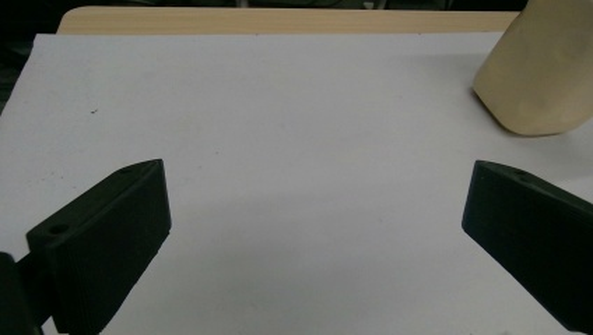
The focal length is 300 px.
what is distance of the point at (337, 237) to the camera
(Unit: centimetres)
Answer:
The point at (337, 237) sits 19.7 centimetres from the camera.
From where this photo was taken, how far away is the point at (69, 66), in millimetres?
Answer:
The camera is separated from the point at (69, 66) by 261 millimetres.
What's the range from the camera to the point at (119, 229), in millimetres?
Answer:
The point at (119, 229) is at a depth of 67 millimetres.
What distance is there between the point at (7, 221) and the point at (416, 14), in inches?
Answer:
The distance of the point at (7, 221) from the point at (416, 14) is about 20.2 inches.
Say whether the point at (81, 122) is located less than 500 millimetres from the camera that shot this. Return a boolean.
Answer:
true
